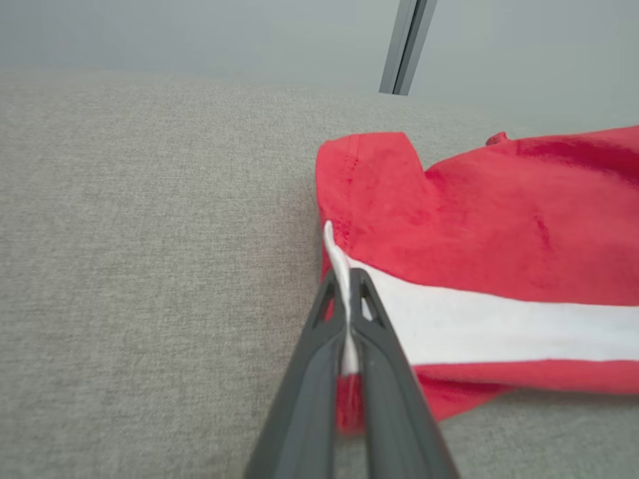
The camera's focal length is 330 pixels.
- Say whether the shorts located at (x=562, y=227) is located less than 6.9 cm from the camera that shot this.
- no
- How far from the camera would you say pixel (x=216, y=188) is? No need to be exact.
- roughly 18 cm
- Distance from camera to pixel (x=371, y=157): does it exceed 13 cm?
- yes
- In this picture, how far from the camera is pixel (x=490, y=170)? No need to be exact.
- roughly 17 cm
